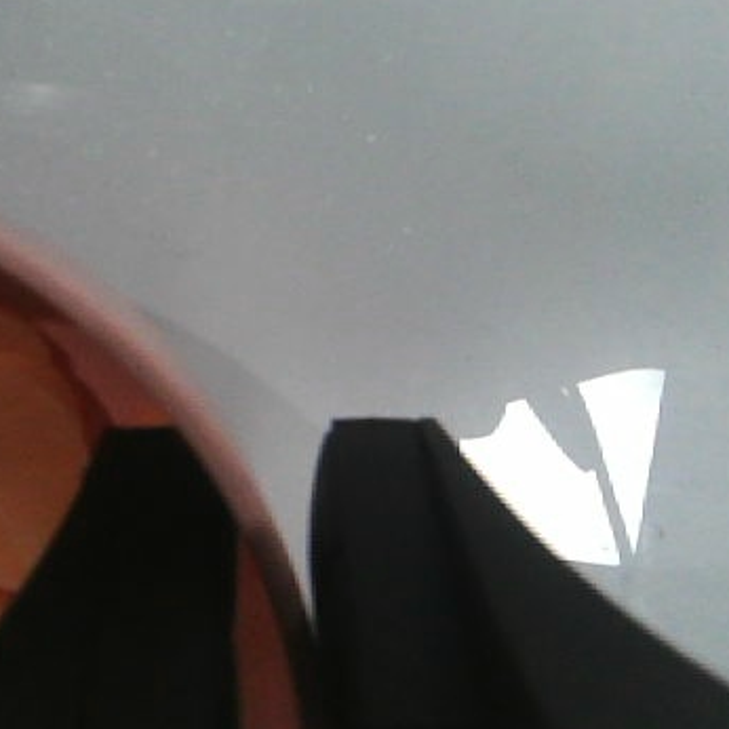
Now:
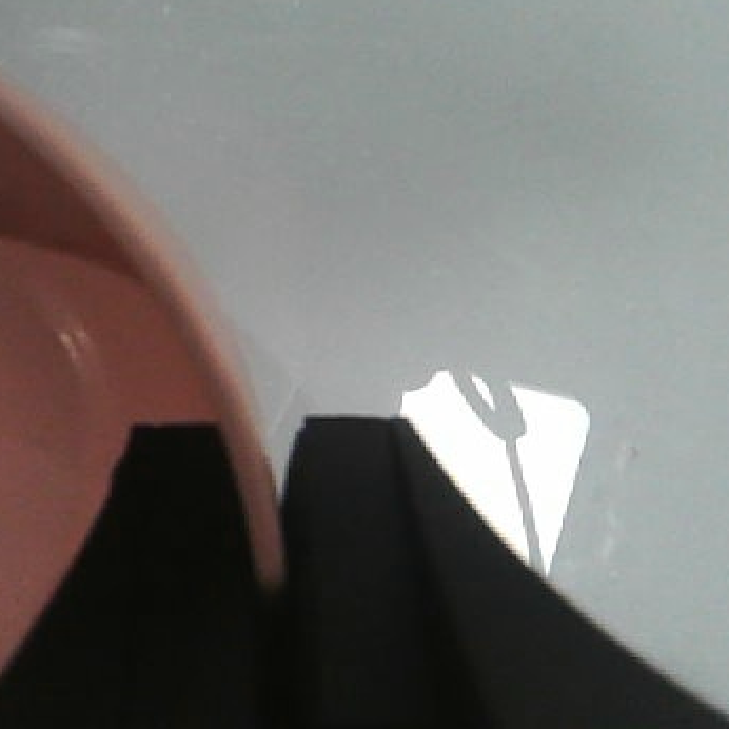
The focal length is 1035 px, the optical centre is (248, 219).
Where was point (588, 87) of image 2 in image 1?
[545, 111]
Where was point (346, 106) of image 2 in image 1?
[265, 167]
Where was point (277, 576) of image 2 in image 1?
on the gripper
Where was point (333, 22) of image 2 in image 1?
[237, 72]
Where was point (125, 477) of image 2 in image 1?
on the gripper
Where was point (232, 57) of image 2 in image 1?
[127, 128]
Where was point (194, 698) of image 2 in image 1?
on the gripper
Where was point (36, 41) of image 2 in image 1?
out of view
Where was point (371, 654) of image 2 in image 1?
on the gripper
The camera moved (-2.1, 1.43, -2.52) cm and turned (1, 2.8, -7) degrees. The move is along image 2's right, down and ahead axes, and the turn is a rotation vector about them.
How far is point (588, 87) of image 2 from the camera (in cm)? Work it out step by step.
Match in image 1: (545, 111)
Lens distortion: small
Without the rotation = (545, 111) rotated by (-1, -2.8, 7) degrees = (500, 164)
Shift in x = 500 - 588 = -88 px
Pixels from centre = 500 - 248 = 252 px
Depth = (focal length * move right - pixels from centre * move ahead) / shift = (1035 * (-2.1) - 252 * (-2.52)) / (-88) = (-2173.5 - (-635.04)) / (-88) = -1538.46 / (-88) = 17.5 cm
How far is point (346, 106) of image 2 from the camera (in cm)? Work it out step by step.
Match in image 1: (265, 167)
Lens distortion: small
Without the rotation = (265, 167) rotated by (-1, -2.8, 7) degrees = (220, 184)
Shift in x = 220 - 346 = -126 px
Pixels from centre = 220 - 248 = -28 px
Depth = (focal length * move right - pixels from centre * move ahead) / shift = (1035 * (-2.1) - (-28) * (-2.52)) / (-126) = (-2173.5 - 70.56) / (-126) = -2244.06 / (-126) = 17.8 cm
